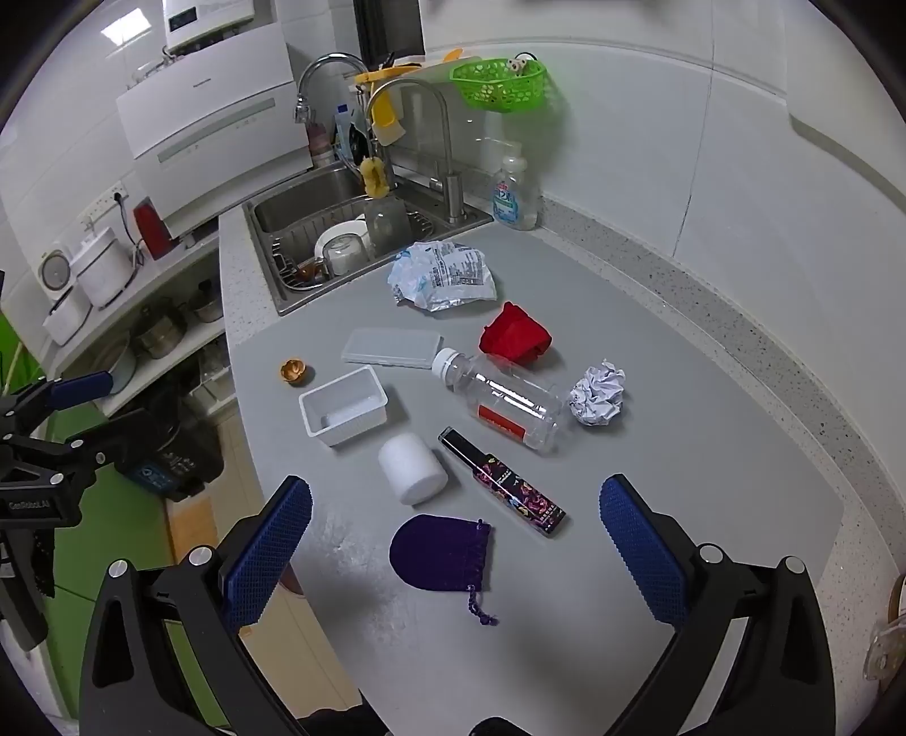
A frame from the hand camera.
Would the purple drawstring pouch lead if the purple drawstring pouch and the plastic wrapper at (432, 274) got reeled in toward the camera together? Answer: Yes
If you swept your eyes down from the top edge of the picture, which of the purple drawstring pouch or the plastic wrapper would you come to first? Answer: The plastic wrapper
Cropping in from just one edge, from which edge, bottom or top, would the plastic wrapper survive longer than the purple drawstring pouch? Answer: Bottom
